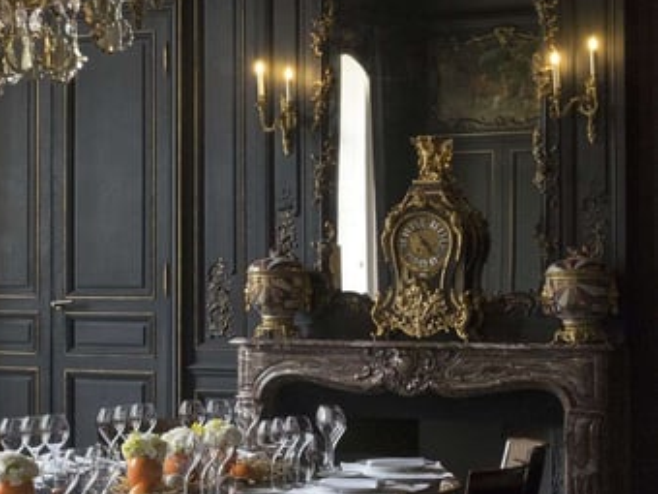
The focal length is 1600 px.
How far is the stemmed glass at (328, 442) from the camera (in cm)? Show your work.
Edges: (330, 405), (330, 471)
Actual size ≈ 24.4 cm
Size in the image = 471 - 405 = 66 px
Depth = focal length * actual size / size in the image = 1600 * 24.4 / 66 = 591.5 cm
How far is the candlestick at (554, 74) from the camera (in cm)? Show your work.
Edges: (554, 46), (554, 102)
Actual size ≈ 26.4 cm
Size in the image = 102 - 46 = 56 px
Depth = focal length * actual size / size in the image = 1600 * 26.4 / 56 = 754.3 cm
